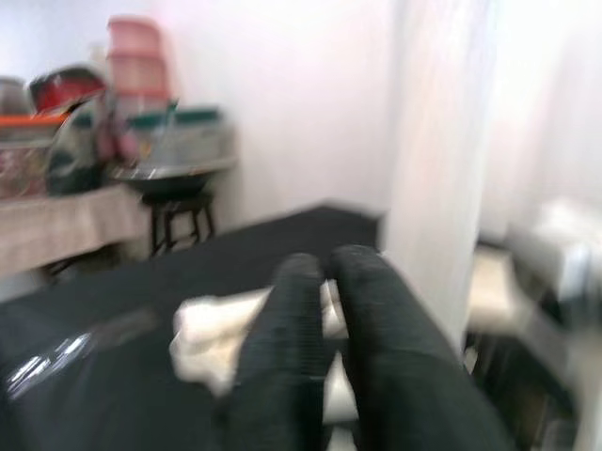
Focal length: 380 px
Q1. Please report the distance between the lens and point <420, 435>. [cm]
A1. approx. 6.2 centimeters

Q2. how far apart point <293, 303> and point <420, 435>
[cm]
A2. approx. 3.0 centimeters

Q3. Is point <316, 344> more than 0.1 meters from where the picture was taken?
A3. no

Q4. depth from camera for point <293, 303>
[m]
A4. approx. 0.074 meters

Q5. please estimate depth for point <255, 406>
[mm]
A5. approx. 67 millimeters

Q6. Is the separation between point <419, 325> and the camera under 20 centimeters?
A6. yes

